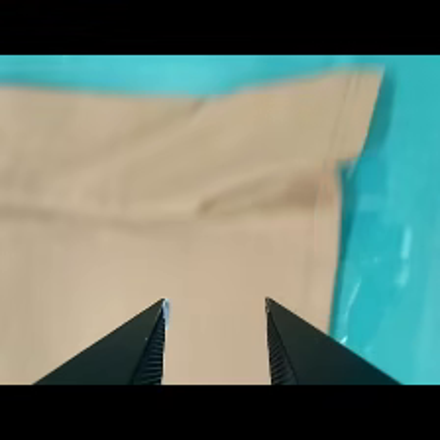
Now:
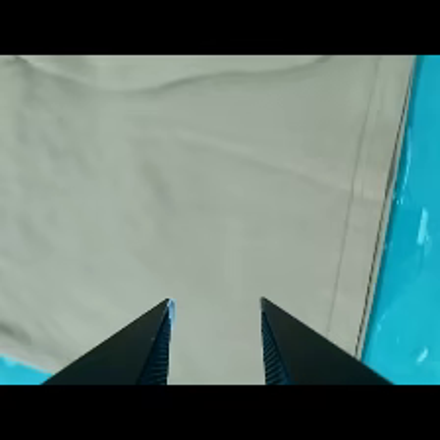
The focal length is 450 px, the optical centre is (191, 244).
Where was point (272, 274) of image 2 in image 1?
out of view
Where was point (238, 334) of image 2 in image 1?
out of view
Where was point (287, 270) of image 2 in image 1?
out of view
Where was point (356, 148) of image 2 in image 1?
hidden
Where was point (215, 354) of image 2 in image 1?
out of view
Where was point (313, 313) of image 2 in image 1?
out of view
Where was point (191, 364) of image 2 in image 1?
out of view
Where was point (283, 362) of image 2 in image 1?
on the gripper
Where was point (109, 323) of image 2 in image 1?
out of view
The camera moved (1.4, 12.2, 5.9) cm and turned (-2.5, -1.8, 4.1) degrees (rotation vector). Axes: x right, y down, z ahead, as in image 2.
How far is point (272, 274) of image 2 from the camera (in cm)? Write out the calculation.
Same point in image 1: out of view, so can't triangulate
Estimated depth ≈ 31.7 cm
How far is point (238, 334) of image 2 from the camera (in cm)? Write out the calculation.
Same point in image 1: out of view, so can't triangulate
Estimated depth ≈ 33.6 cm
